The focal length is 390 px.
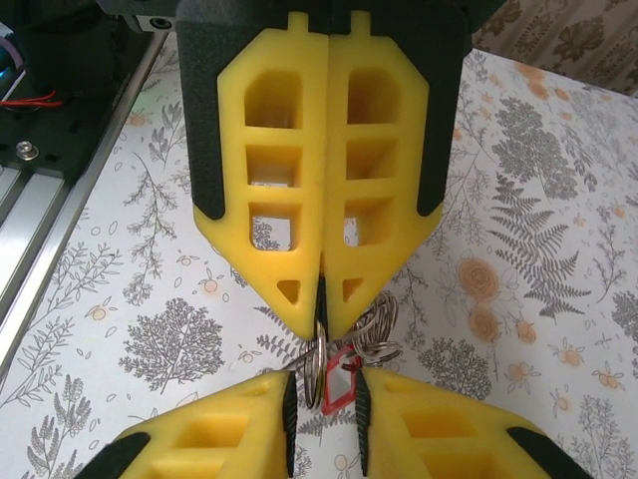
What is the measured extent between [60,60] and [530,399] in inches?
17.18

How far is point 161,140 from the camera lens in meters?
0.328

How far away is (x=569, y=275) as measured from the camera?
0.367m

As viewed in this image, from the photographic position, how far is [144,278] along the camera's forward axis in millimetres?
268

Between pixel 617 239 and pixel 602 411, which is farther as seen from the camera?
pixel 617 239

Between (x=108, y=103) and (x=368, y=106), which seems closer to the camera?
(x=368, y=106)

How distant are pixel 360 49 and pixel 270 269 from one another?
4.6cm

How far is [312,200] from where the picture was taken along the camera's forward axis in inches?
3.02

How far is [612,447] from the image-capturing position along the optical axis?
0.292 meters

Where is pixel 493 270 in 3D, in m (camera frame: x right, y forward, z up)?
(0.154, 0.346, -0.028)

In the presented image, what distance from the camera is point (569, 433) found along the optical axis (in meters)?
0.288

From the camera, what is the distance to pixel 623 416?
30.7cm

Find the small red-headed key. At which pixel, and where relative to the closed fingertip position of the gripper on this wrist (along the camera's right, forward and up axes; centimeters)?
(341,389), offset (1.2, 16.9, -6.6)

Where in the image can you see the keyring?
(317,349)

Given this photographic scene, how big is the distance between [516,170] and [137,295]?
0.391 meters

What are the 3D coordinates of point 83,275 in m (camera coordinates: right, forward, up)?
(-0.160, 0.259, -0.025)

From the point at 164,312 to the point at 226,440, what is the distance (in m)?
0.207

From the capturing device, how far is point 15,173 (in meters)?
0.283
